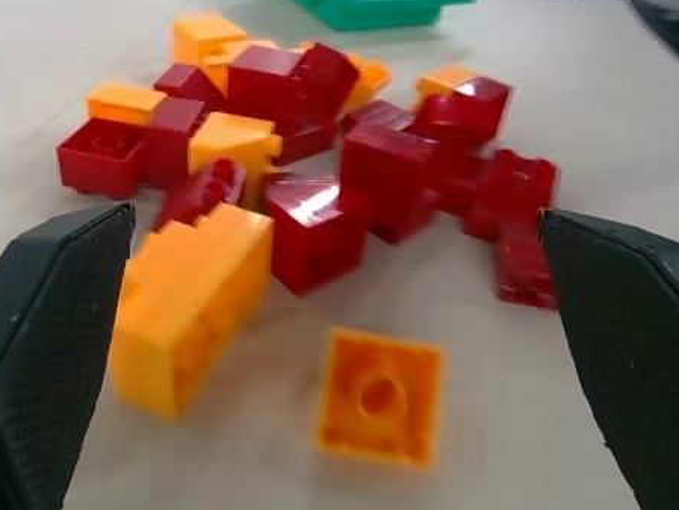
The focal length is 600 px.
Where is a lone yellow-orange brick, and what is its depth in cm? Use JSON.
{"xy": [381, 395], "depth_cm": 15.1}
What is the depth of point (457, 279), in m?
0.219
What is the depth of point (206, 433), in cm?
15.6
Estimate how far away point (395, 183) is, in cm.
20.9
